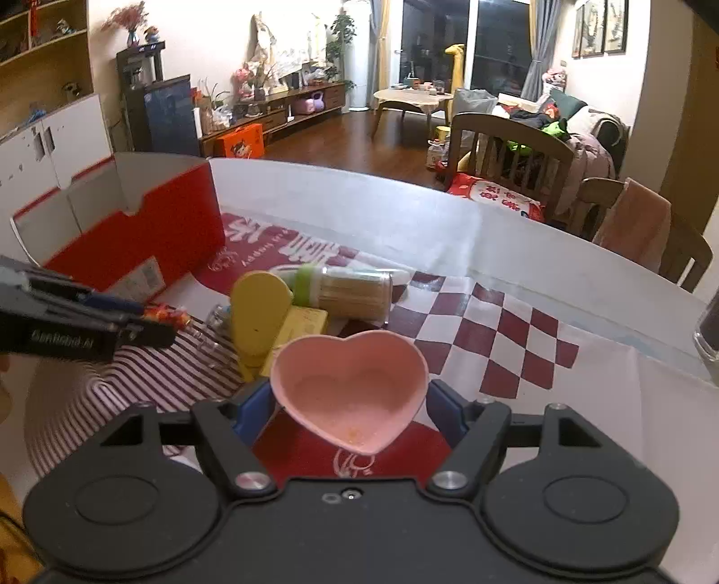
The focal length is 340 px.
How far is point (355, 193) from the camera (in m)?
0.477
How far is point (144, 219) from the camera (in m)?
0.264
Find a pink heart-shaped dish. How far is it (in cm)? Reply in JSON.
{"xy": [355, 390], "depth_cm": 15.3}
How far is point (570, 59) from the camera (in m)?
2.526
